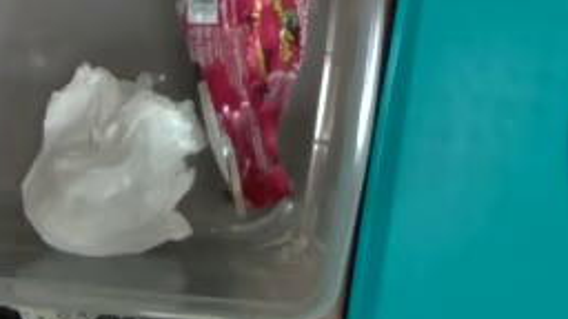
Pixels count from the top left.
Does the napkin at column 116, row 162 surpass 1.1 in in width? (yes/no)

yes

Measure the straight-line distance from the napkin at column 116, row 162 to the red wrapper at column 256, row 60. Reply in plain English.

~3.4 in

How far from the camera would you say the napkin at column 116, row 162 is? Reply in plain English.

Roughly 12.4 in.

